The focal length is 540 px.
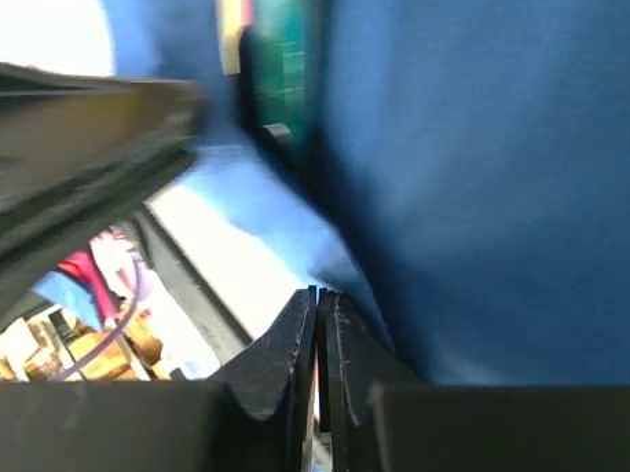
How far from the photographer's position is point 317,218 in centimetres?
12.5

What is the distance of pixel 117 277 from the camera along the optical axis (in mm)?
936

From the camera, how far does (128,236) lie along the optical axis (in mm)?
502

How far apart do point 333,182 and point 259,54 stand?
0.033m

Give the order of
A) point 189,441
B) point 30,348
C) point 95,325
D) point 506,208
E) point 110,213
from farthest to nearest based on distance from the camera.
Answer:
point 30,348
point 95,325
point 110,213
point 506,208
point 189,441

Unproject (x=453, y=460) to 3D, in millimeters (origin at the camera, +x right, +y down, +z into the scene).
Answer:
(8, 13, 31)

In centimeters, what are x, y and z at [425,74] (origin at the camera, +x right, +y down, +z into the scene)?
(1.8, -2.6, 8.6)

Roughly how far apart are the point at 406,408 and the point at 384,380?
0.052 m

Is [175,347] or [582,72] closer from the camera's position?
[582,72]

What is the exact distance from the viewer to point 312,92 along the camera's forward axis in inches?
4.31

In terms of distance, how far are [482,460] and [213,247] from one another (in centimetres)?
25.4

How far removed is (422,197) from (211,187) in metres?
0.064

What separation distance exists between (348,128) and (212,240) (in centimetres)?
17.6

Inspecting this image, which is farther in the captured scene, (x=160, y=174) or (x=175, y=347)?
(x=175, y=347)

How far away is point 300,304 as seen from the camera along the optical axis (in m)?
0.127

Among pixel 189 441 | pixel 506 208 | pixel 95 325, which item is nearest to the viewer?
pixel 189 441

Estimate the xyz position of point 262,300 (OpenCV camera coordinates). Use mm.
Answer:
(-25, 30, 252)

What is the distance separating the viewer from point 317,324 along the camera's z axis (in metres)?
0.117

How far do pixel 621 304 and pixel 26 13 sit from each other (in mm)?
428

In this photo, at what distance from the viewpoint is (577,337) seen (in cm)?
8.8

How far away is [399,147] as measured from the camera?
0.100 m

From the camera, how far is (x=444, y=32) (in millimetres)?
78

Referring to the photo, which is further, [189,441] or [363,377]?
[363,377]
